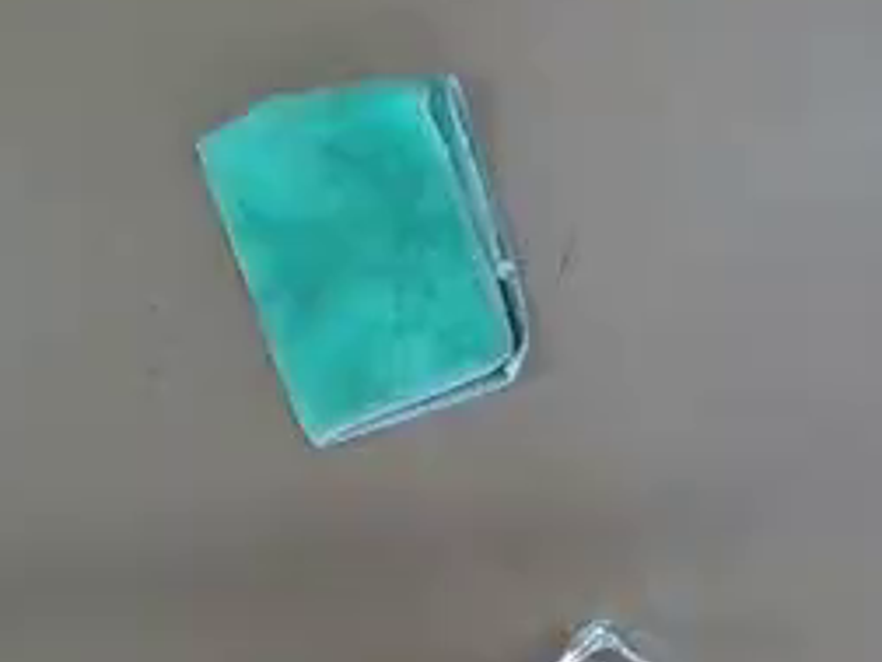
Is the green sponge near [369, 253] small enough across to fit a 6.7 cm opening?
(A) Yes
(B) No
B
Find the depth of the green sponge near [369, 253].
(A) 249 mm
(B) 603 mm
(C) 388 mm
B
